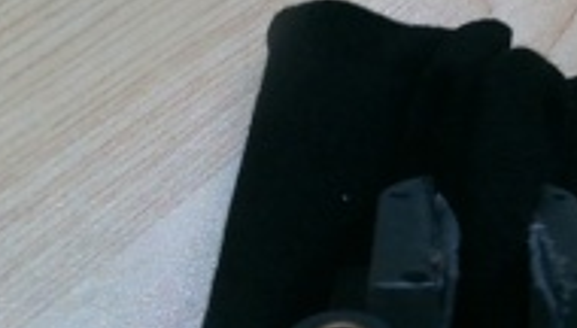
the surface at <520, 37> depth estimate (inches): 5.6
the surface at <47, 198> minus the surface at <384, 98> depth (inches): 0.9
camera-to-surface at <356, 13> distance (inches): 4.5
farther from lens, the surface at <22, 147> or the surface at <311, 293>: surface at <22, 147>
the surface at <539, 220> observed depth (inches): 3.4
